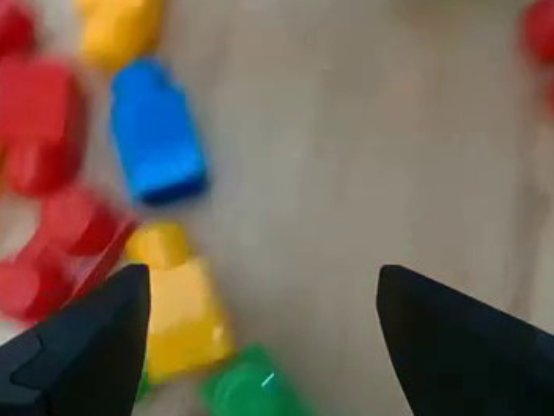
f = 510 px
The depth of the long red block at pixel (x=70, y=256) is 19.6 cm.
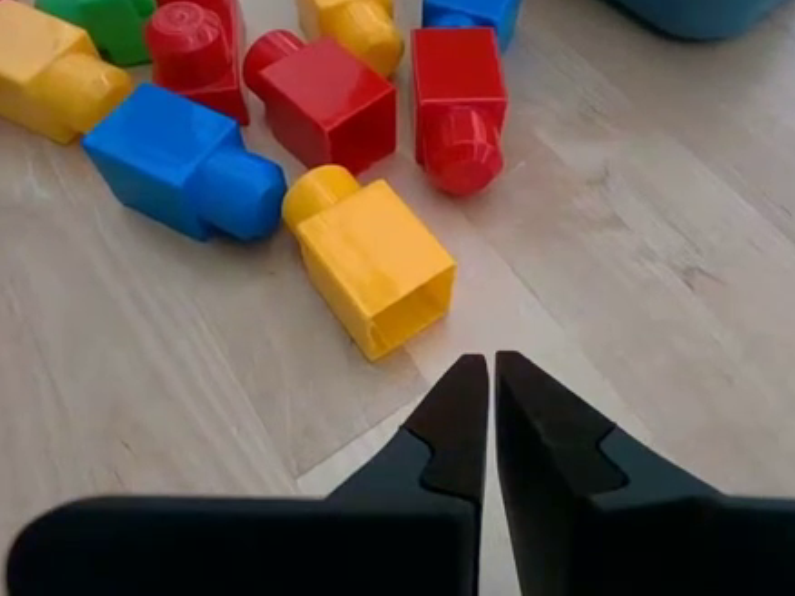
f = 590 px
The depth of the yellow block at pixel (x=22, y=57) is 20.0 cm.
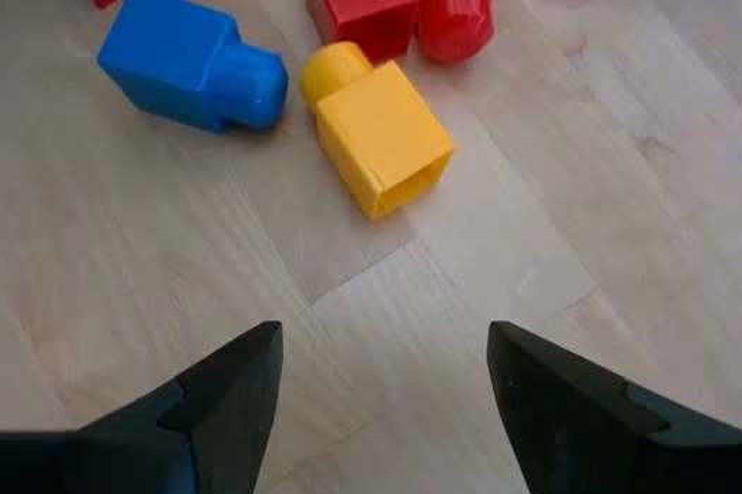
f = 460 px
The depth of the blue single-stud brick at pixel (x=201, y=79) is 15.2 cm.
